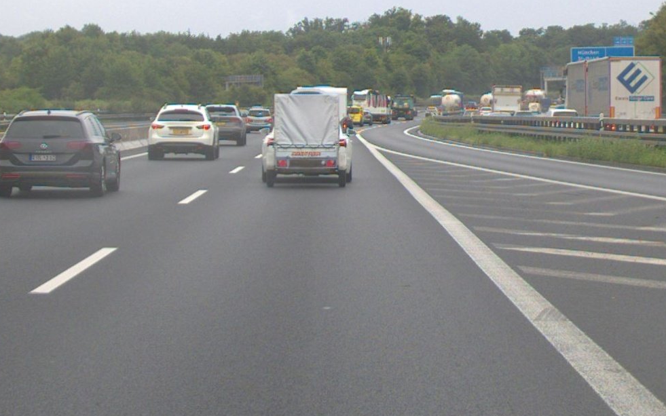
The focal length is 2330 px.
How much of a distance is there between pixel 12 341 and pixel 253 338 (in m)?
1.55

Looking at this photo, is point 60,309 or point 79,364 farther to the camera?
point 60,309

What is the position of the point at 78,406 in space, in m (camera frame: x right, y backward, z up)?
(-1.29, -11.88, -1.00)

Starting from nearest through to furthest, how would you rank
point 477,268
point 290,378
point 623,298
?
point 290,378
point 623,298
point 477,268

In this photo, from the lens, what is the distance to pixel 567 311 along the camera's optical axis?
679 inches

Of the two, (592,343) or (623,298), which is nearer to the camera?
(592,343)

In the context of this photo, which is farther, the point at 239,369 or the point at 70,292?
the point at 70,292

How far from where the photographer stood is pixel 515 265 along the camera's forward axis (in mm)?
22292

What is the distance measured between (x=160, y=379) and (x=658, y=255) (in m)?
11.7

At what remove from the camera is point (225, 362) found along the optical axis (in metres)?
13.6

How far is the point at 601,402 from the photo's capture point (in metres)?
11.9

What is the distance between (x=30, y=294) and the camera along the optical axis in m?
18.8

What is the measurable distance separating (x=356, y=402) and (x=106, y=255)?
11645 millimetres

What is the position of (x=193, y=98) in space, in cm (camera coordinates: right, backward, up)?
(-401, -6705, 313)

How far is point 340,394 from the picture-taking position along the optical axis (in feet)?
41.0

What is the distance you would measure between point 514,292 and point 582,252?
215 inches

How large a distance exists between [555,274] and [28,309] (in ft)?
18.3

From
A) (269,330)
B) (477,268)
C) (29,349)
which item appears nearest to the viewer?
(29,349)

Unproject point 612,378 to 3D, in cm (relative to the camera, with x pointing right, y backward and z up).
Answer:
(157, -1312, -95)

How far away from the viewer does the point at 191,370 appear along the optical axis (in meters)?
13.4

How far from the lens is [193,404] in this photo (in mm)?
11907

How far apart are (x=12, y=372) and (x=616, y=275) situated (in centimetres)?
874

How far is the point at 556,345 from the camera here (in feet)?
48.6
